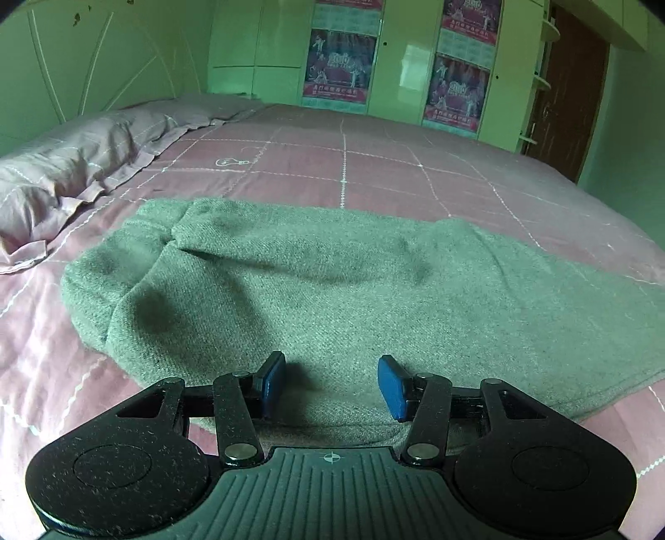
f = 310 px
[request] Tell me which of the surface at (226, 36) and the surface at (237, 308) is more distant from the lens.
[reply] surface at (226, 36)
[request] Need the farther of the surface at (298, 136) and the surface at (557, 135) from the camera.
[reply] surface at (557, 135)
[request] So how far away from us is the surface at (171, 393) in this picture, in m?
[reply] 0.08
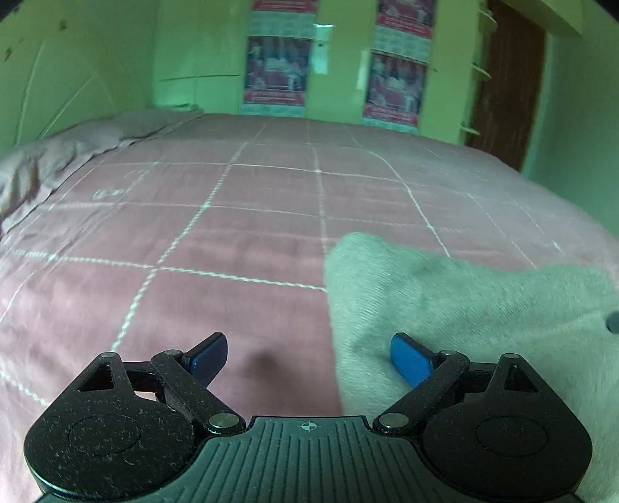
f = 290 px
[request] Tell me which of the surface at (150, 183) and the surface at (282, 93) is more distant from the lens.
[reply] surface at (282, 93)
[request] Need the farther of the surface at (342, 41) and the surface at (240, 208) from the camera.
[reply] surface at (342, 41)
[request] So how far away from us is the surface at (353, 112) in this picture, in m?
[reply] 1.66
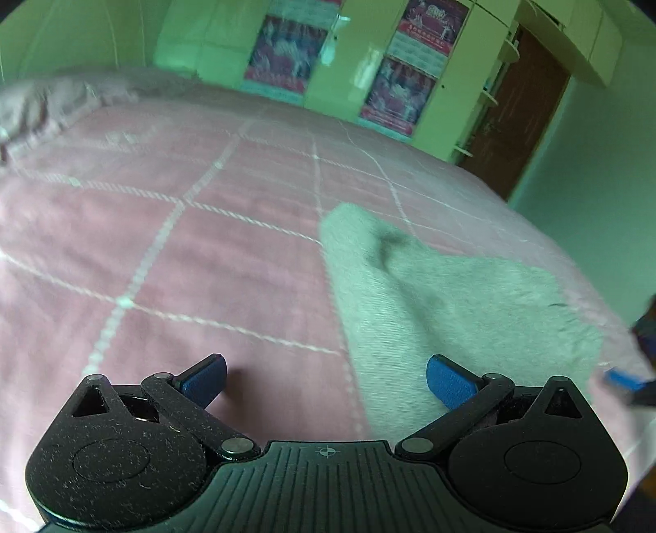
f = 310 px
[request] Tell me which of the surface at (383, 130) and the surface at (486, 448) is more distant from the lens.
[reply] surface at (383, 130)
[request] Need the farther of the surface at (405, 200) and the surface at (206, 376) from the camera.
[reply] surface at (405, 200)
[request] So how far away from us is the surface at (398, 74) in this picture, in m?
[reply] 1.59
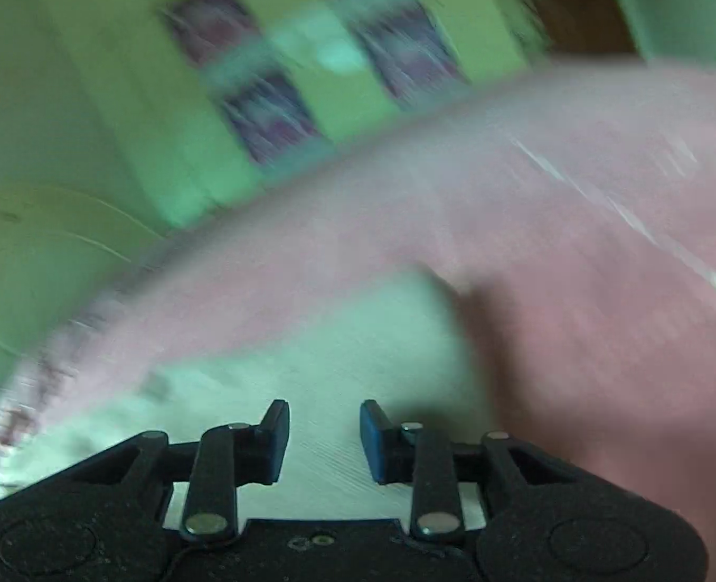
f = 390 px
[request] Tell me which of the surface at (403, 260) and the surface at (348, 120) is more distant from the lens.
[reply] surface at (348, 120)
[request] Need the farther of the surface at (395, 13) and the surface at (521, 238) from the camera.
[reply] surface at (395, 13)
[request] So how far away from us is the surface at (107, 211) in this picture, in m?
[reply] 1.58
